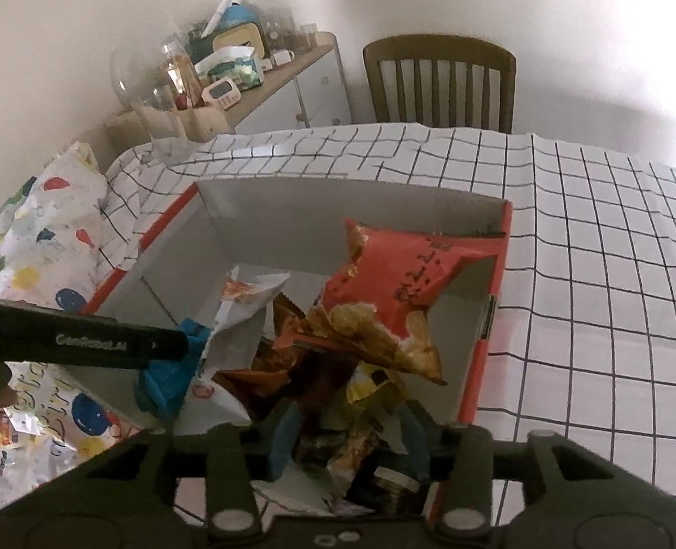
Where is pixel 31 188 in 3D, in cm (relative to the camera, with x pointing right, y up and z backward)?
(-58.2, 18.2, -56.1)

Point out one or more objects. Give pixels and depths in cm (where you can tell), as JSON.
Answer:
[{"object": "cluttered sideboard", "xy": [254, 75], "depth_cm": 78.6}, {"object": "small crumpled packet", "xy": [352, 453], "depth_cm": 20.5}, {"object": "glass jar", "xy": [158, 100]}, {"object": "red chip bag", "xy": [395, 295], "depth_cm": 19.2}]

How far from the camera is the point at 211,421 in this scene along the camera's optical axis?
22.4cm

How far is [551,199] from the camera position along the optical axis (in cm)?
39.1

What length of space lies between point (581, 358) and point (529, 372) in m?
0.047

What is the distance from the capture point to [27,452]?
0.924ft

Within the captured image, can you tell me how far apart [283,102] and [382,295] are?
30.57 inches

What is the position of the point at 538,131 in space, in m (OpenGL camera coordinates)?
(0.609, 0.458, -1.038)

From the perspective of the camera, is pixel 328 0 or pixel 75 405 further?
pixel 328 0

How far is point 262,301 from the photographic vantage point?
0.267 metres

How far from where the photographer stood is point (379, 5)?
0.929 meters

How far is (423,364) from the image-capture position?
0.192 metres

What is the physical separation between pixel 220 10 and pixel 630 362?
1218mm

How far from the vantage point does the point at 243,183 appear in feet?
1.074

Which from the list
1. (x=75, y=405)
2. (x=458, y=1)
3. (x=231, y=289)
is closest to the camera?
(x=231, y=289)

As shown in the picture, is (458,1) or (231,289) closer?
(231,289)

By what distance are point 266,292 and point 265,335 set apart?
3.7cm

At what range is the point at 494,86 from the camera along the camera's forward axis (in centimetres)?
91.1
